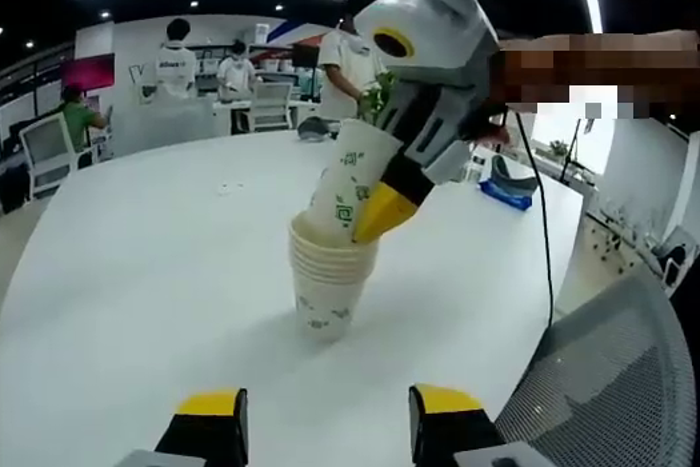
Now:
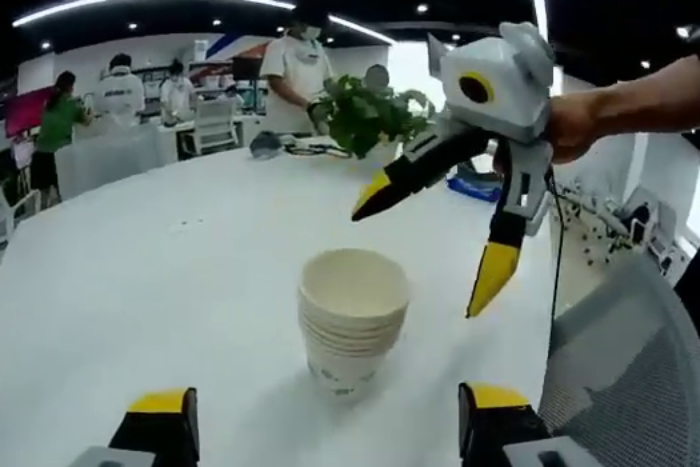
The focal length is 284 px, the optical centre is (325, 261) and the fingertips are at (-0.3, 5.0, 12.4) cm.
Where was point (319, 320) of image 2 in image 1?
[309, 259]
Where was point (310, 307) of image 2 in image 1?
[302, 248]
